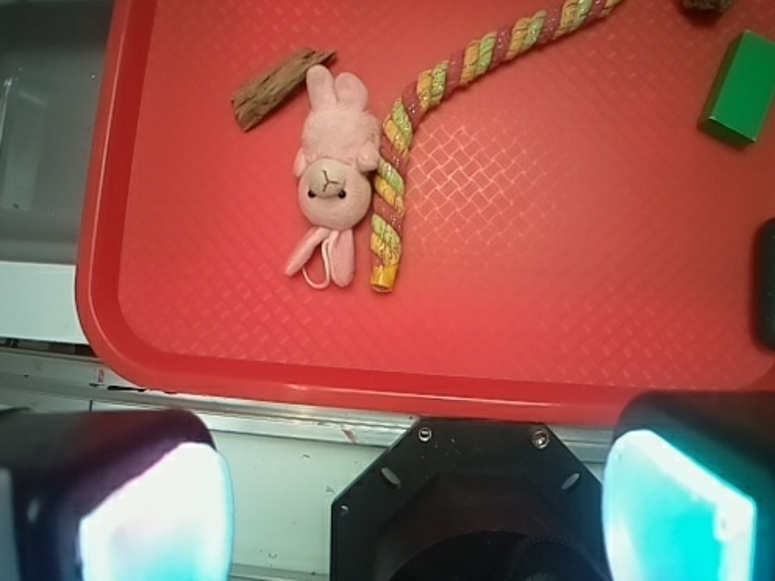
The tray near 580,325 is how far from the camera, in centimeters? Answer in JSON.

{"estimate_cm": 27.8}

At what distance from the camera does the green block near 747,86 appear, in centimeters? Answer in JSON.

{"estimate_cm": 27.7}

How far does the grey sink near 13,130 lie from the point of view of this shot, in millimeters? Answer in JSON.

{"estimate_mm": 299}

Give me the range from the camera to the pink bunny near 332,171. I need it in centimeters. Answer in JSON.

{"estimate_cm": 25.7}

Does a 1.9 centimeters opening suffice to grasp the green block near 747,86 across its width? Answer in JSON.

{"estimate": false}

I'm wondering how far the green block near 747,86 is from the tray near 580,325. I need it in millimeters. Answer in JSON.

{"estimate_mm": 165}

